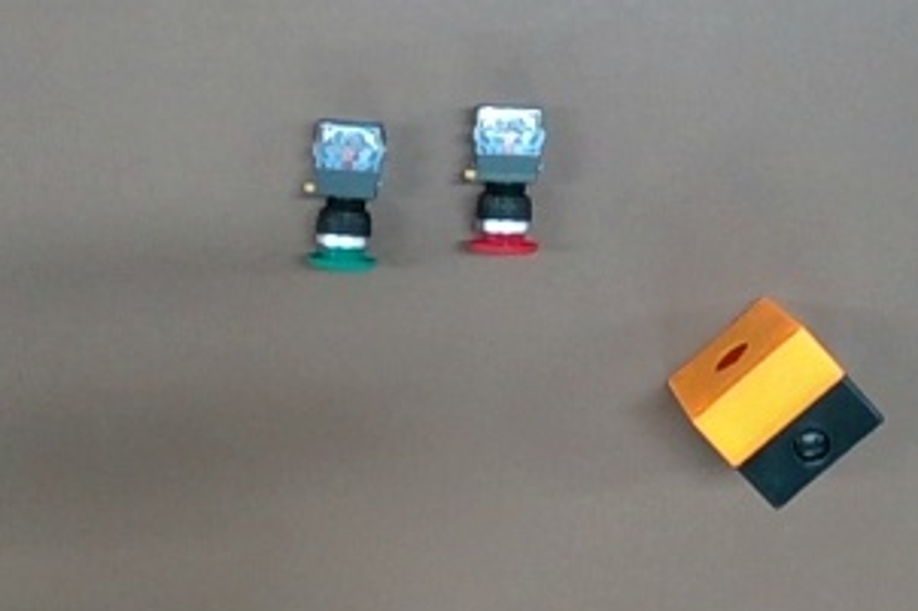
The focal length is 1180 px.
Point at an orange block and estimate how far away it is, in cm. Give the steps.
Position in the image: (767, 369)
Edges: (700, 427), (808, 332)
Size in the image = sqrt((808 - 700)^2 + (427 - 332)^2) = 144 px
Actual size ≈ 7.0 cm
Depth = focal length * actual size / size in the image = 1180 * 7.0 / 144 = 57.4 cm
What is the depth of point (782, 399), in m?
0.578
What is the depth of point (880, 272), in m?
0.642
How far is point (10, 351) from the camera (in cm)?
66.0
